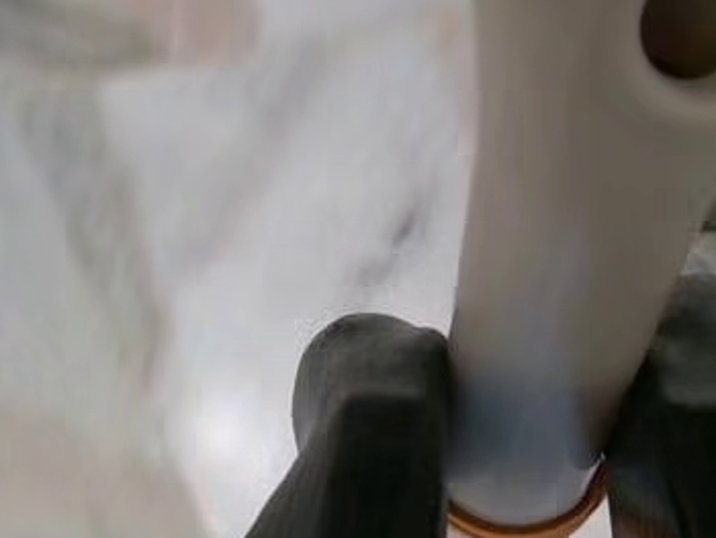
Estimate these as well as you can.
How far does the camera sit from the spot at pixel (367, 170), in metres? Use a full sentence.
From the viewpoint of this photo, the spot at pixel (367, 170) is 0.628 m away.
Camera-to-spot at pixel (326, 29) range, in metres? Use a full sentence.
The estimated depth of the spot at pixel (326, 29) from the camera is 0.628 m.
Give me the direct distance from the spot at pixel (226, 99) to the spot at pixel (416, 285). In metres, please. Use a full sentence.
The estimated distance from the spot at pixel (416, 285) to the spot at pixel (226, 99) is 0.199 m.
If I'm looking through this camera, how far away is the spot at pixel (528, 524), in metres? Use a full sentence.
The picture puts the spot at pixel (528, 524) at a depth of 0.098 m.
Check: the spot at pixel (346, 54) nearer than 0.3 m to camera?
No
Kindly provide the distance between the spot at pixel (367, 170) and the spot at pixel (326, 29). In metres, please. Use a full sentence.
A string stretched from the spot at pixel (367, 170) to the spot at pixel (326, 29) would measure 0.106 m.
